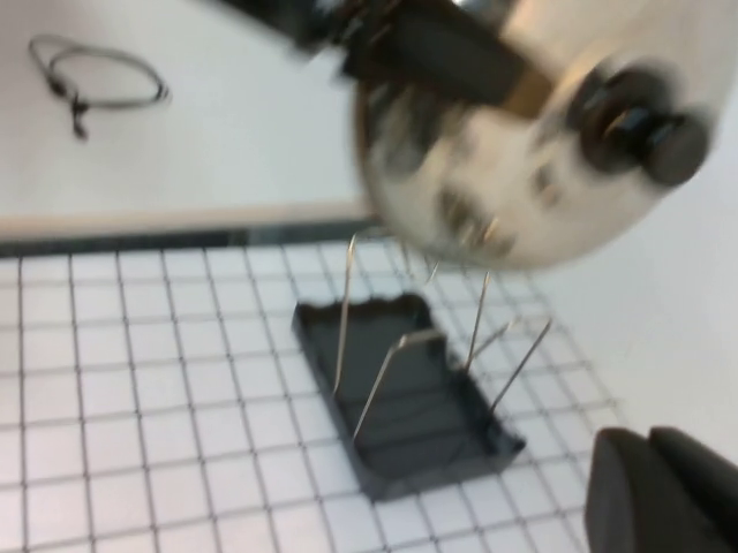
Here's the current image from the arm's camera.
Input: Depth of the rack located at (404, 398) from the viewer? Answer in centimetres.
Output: 64.2 cm
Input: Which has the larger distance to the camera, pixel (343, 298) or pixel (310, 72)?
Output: Pixel (310, 72)
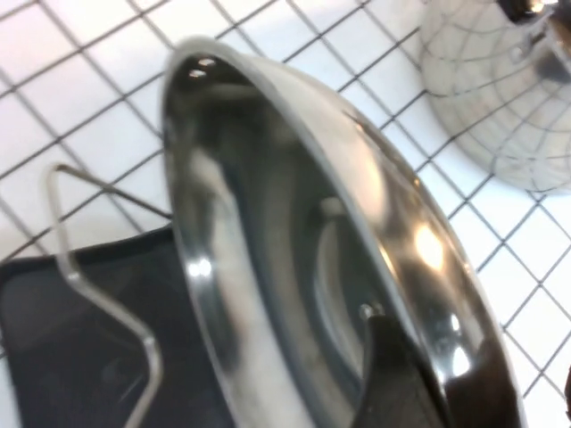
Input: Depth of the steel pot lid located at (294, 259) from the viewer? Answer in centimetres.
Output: 21.9 cm
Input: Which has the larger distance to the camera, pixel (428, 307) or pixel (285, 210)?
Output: Pixel (285, 210)
